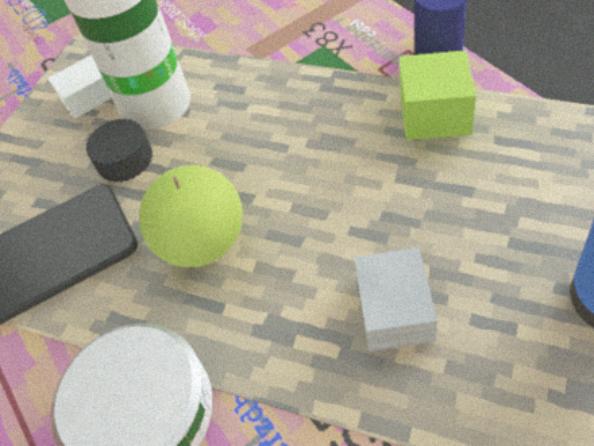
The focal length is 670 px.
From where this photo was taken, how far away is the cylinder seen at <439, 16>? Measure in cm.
49.7
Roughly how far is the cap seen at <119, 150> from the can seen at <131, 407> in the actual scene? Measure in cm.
20.3
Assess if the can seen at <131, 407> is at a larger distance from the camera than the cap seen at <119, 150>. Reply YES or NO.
NO
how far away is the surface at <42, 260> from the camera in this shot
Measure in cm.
47.6
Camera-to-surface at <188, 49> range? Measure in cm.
59.6
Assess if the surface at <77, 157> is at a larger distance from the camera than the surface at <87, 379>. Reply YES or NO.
YES
